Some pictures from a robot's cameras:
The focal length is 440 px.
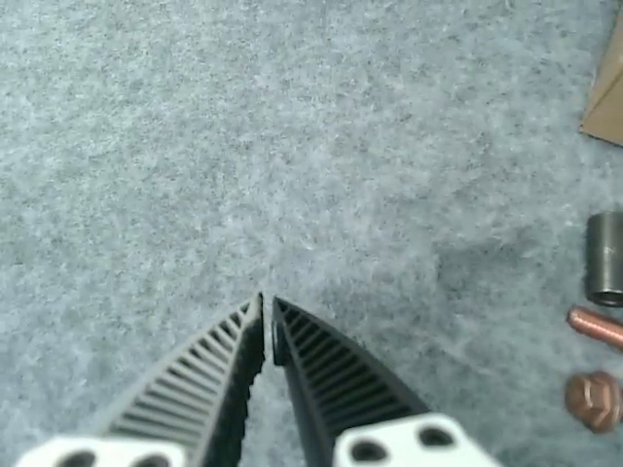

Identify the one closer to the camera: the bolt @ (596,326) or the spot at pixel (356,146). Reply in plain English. Between the bolt @ (596,326) and the spot at pixel (356,146), the one more in the foreground is the bolt @ (596,326).
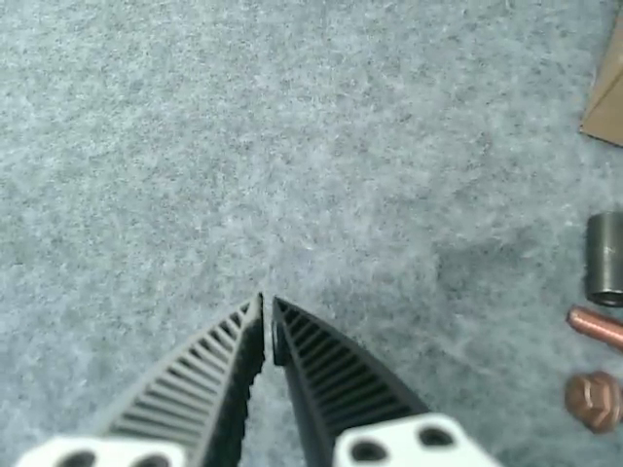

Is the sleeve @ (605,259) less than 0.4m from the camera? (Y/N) Y
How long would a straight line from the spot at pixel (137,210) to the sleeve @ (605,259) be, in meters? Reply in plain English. The distance from the spot at pixel (137,210) to the sleeve @ (605,259) is 0.196m.
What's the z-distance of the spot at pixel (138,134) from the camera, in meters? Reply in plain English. The spot at pixel (138,134) sits 0.215m from the camera.
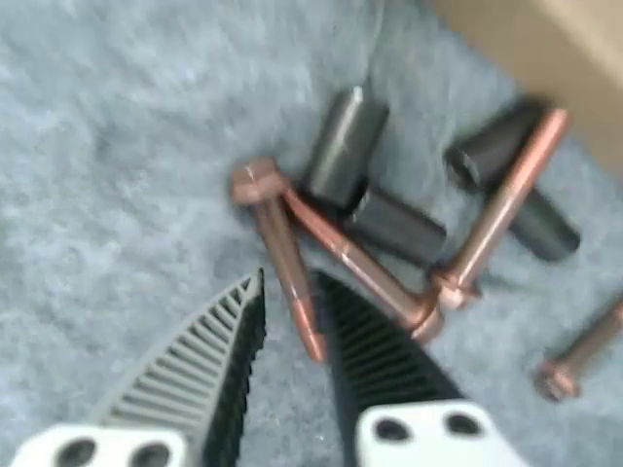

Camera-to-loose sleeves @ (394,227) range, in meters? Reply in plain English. Looking through the camera, the loose sleeves @ (394,227) are about 0.137m away.
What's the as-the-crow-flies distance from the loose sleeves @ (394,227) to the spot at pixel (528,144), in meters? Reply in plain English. A string stretched from the loose sleeves @ (394,227) to the spot at pixel (528,144) would measure 0.054m.
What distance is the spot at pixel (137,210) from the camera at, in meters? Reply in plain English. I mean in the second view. From the lens, the spot at pixel (137,210) is about 0.202m away.
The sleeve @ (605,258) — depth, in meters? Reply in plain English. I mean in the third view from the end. From the lens, the sleeve @ (605,258) is about 0.164m away.
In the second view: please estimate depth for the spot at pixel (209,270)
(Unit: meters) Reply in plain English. The range from the camera to the spot at pixel (209,270) is 0.191m.
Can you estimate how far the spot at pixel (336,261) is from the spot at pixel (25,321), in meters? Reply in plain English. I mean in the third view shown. The spot at pixel (25,321) and the spot at pixel (336,261) are 0.096m apart.
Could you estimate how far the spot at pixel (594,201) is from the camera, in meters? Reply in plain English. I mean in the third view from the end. The spot at pixel (594,201) has a depth from the camera of 0.185m.
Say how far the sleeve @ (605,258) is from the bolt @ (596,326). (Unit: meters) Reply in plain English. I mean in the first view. Going straight from the sleeve @ (605,258) to the bolt @ (596,326) covers 0.026m.
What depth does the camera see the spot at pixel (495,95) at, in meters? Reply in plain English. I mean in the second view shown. The depth of the spot at pixel (495,95) is 0.209m.
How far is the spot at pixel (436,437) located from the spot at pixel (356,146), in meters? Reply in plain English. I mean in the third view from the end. The estimated distance from the spot at pixel (356,146) to the spot at pixel (436,437) is 0.147m.
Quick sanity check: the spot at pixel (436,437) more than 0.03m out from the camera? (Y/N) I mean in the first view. Y
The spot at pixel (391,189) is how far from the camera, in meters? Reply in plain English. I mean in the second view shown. Seen from the camera, the spot at pixel (391,189) lies at a depth of 0.194m.
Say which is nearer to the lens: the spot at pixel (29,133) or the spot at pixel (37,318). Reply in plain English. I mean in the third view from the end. Comparing the spot at pixel (29,133) with the spot at pixel (37,318), the nearer to the camera is the spot at pixel (37,318).
